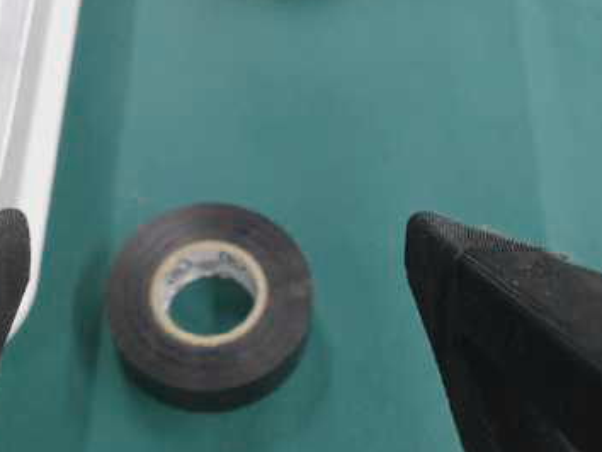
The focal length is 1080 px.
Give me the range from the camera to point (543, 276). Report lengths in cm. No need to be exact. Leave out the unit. 13
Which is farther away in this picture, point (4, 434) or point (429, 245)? point (4, 434)
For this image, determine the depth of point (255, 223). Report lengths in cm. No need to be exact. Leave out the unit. 36
